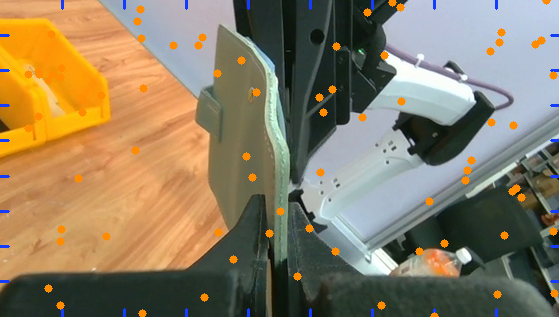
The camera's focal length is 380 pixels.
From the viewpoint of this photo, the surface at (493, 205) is 249.5 centimetres away.
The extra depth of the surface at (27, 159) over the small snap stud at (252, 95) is 35.6 centimetres.
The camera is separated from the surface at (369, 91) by 35.6 centimetres.
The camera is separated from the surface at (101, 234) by 51.7 centimetres.
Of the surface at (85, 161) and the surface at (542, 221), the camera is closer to the surface at (85, 161).
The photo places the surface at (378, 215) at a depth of 95.3 centimetres.
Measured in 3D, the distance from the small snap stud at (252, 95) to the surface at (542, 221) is 557.6 centimetres.
